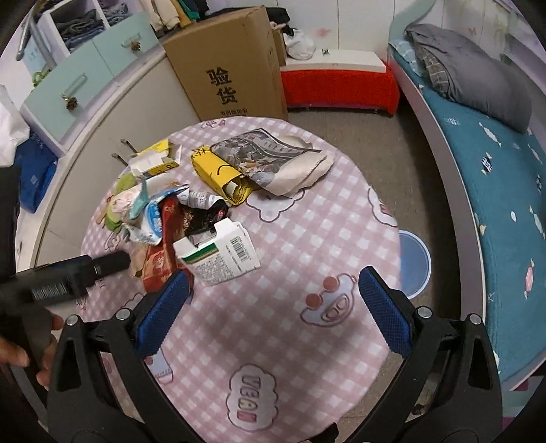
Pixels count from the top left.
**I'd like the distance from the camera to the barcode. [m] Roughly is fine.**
0.23 metres

